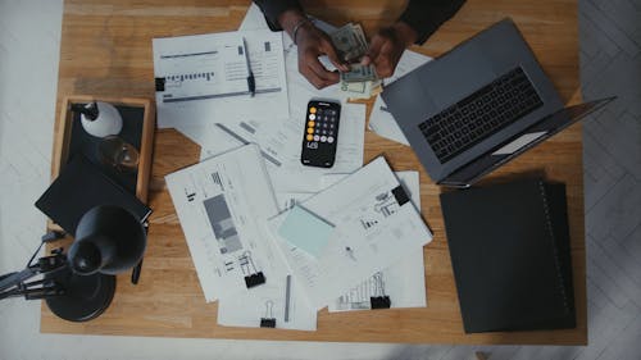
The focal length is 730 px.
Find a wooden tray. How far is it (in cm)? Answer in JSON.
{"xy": [89, 142], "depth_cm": 155.6}
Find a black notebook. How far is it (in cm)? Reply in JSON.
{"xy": [510, 256], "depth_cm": 152.8}
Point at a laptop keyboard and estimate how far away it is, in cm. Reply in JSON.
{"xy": [481, 114], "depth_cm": 157.0}
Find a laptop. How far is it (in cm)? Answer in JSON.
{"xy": [480, 106], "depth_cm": 157.4}
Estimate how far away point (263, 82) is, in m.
1.61
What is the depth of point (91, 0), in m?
1.62
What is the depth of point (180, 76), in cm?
161.2
